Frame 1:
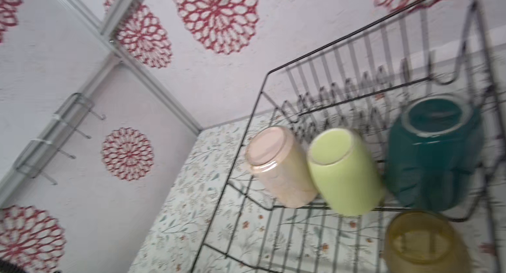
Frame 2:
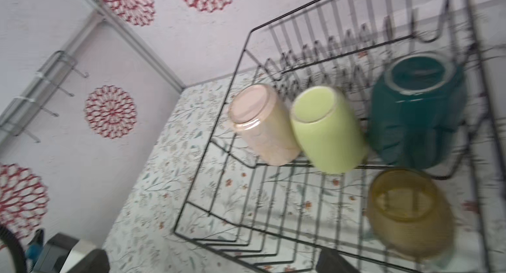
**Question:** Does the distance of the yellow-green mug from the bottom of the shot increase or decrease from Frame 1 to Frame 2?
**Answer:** increase

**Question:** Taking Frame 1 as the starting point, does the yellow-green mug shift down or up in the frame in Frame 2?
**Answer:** up

